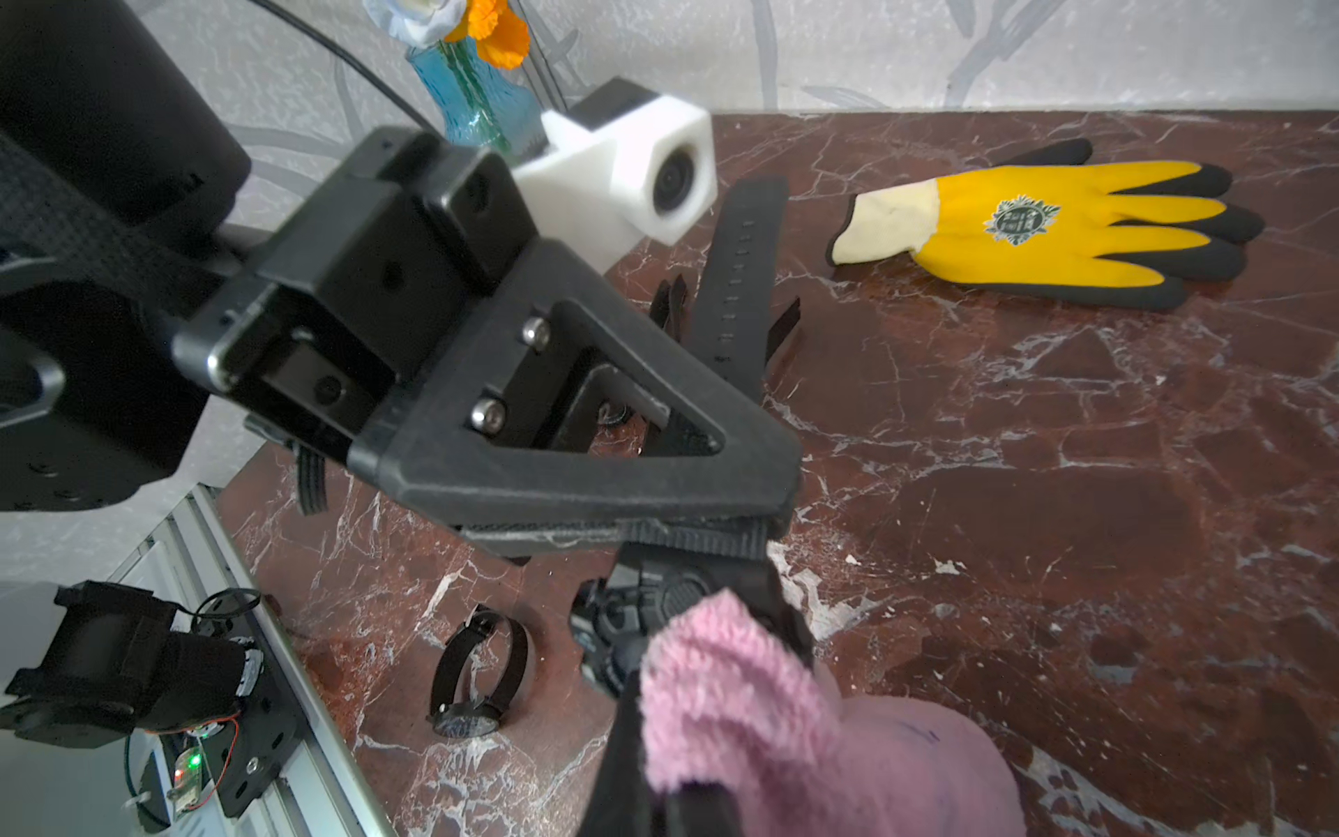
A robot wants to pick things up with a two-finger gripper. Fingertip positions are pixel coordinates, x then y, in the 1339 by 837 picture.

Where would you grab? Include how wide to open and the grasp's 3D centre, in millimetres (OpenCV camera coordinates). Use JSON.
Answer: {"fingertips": [[459, 754], [504, 600]], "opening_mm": 90, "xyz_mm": [-118, 160, 325]}

